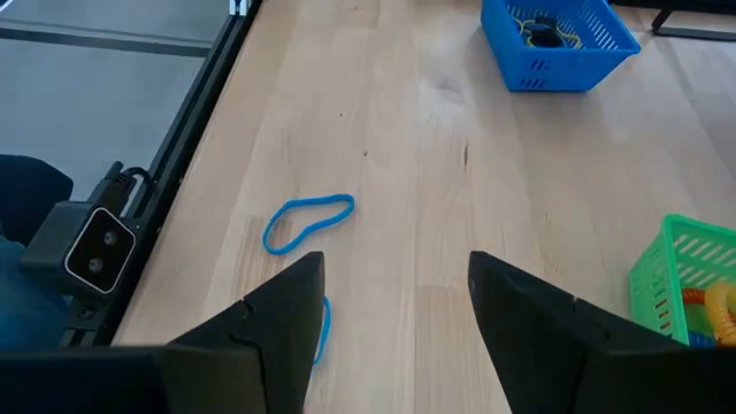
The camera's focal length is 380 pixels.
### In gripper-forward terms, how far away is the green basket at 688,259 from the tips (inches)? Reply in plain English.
Ignoring sideways offset, the green basket at 688,259 is ahead of the fingertips along the tool axis by 4.9 in.

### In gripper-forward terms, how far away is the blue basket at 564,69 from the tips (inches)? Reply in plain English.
Ignoring sideways offset, the blue basket at 564,69 is ahead of the fingertips along the tool axis by 11.0 in.

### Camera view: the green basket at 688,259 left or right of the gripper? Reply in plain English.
Measured against the claw, the green basket at 688,259 lies right.

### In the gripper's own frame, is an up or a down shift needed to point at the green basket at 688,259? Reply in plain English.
To aim directly at the green basket at 688,259, the end effector must shift, in its own frame, down.

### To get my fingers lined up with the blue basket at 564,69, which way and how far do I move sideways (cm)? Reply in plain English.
Relative to the jaws, the side-to-side position of the blue basket at 564,69 is 17.6 cm right.

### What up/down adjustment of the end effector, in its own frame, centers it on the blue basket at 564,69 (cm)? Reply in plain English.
The TCP, moving up or down in the tool frame to center on the blue basket at 564,69, needs to go 5.1 cm up.

